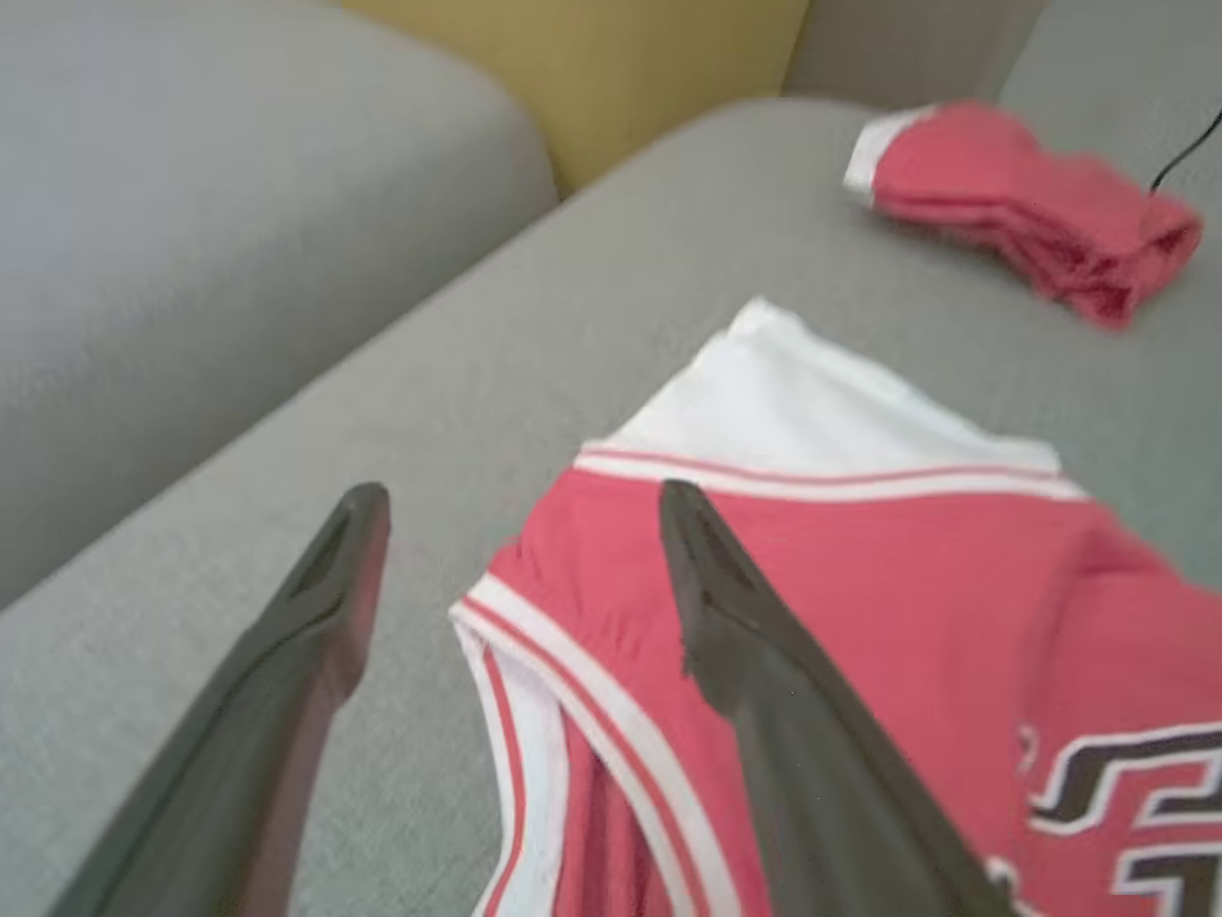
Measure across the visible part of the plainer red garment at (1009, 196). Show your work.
Physical size ≈ 16.5 cm
Edges: (869, 123), (1170, 279)
Size in the image = √((1170 − 869)² + (279 − 123)²) = 339 px
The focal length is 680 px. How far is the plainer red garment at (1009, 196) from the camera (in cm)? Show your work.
Distance from the camera = focal length × physical size / size in the image = 680 × 16.5 / 339 = 33.1 cm
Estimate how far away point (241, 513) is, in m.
0.26
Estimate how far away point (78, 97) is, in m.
0.47
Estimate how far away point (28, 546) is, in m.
0.36
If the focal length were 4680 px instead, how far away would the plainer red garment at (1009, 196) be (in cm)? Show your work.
Distance from the camera = focal length × physical size / size in the image = 4680 × 16.5 / 339 = 227.8 cm
